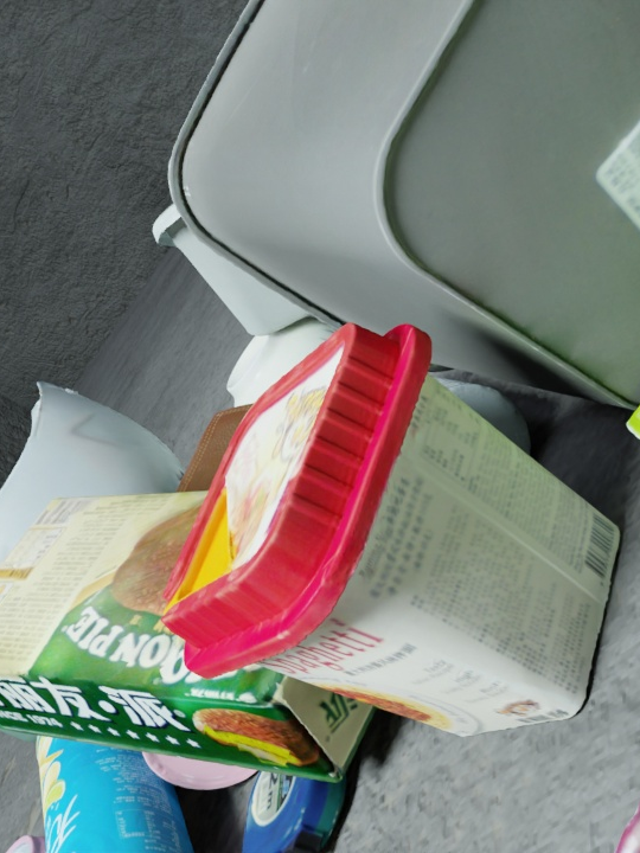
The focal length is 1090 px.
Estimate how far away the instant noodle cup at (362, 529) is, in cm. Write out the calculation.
Endpoints: (211, 480), (613, 570)
Actual size ≈ 14.3 cm
Apparent size = √((613 − 211)² + (570 − 480)²) = 412 px
Depth = focal length × actual size / apparent size = 1090 × 14.3 / 412 = 37.8 cm
